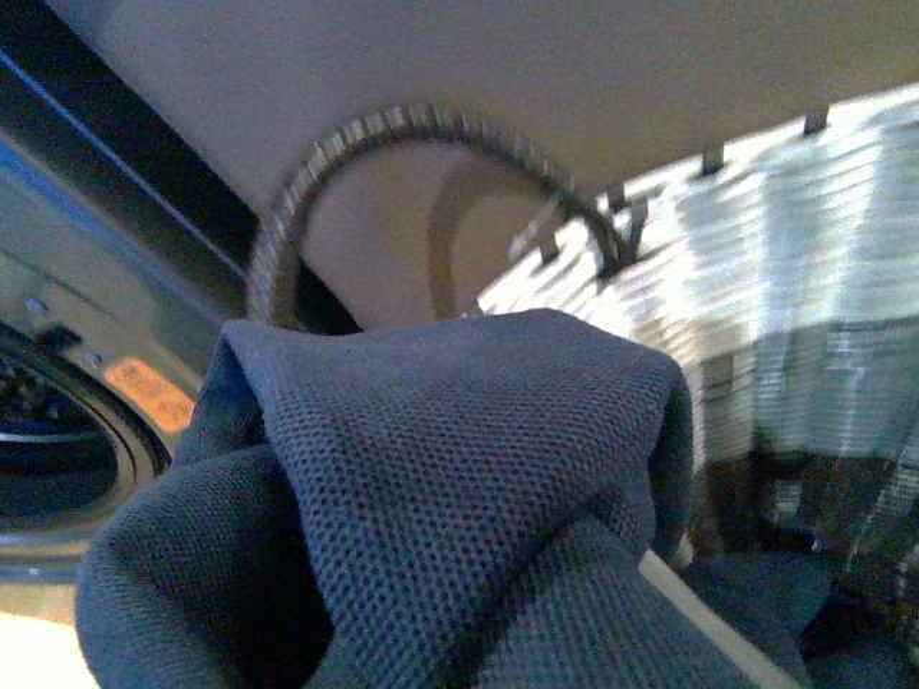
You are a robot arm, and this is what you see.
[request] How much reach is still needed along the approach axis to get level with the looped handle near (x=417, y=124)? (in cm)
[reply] 10.9 centimeters
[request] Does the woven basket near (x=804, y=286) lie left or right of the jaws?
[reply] Right
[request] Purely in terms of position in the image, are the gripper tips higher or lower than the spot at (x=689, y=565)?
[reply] Higher
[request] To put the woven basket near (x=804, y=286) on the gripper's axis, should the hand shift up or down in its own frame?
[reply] Down
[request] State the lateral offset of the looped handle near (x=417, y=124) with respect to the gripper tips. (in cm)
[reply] Left by 2.1 centimeters
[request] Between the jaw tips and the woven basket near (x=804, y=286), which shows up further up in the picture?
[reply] The woven basket near (x=804, y=286)
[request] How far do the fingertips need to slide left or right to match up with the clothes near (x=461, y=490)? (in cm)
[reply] Left by 0.8 centimeters
